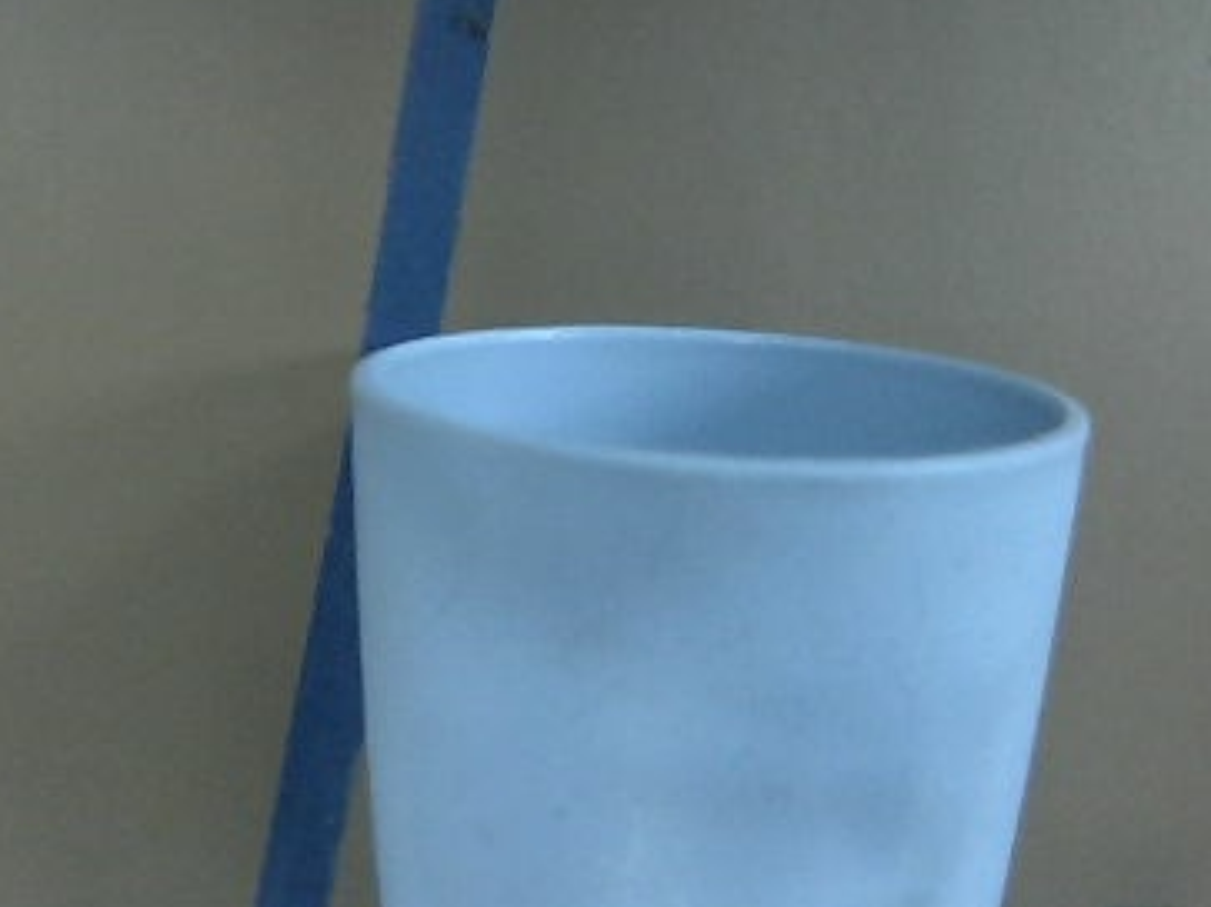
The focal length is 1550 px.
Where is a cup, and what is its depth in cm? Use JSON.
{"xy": [712, 588], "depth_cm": 14.9}
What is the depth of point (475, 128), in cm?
20.7
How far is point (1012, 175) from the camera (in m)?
0.22
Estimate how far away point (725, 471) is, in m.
0.15
